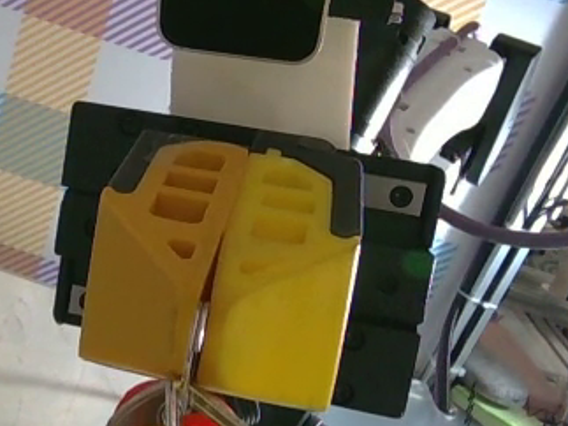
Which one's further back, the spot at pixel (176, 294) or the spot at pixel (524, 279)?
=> spot at pixel (524, 279)
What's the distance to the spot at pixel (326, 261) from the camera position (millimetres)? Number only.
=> 119
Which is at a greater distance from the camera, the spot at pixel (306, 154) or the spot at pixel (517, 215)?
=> spot at pixel (517, 215)
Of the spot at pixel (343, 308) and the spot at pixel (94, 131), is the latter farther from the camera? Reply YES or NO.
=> YES
